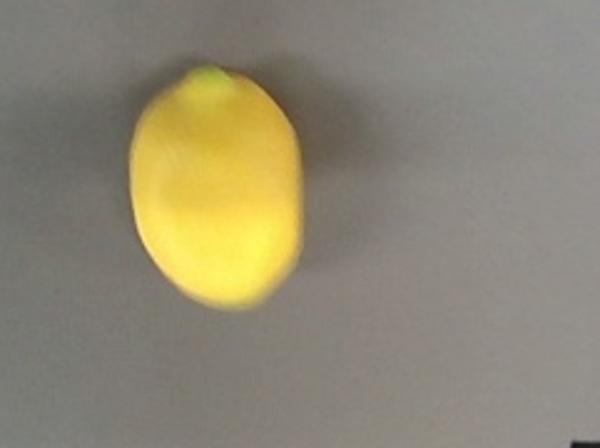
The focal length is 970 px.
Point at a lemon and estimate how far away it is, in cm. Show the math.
Pixel: (212, 158)
Opposite edges: (216, 68), (216, 307)
Size in the image = 307 - 68 = 239 px
Actual size ~ 8.8 cm
Depth = focal length * actual size / size in the image = 970 * 8.8 / 239 = 35.7 cm
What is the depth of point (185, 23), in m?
0.361
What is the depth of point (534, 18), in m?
0.356
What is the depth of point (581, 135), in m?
0.371
